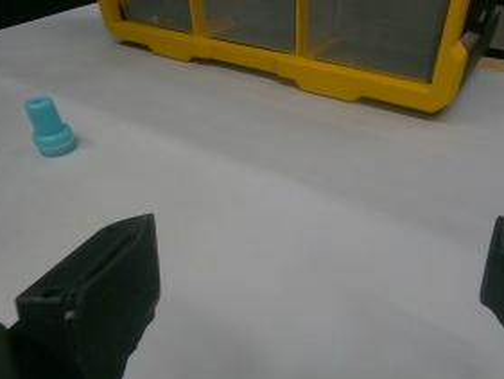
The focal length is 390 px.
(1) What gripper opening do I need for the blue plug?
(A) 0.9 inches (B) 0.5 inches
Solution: A
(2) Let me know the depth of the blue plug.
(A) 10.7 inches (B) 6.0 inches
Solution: A
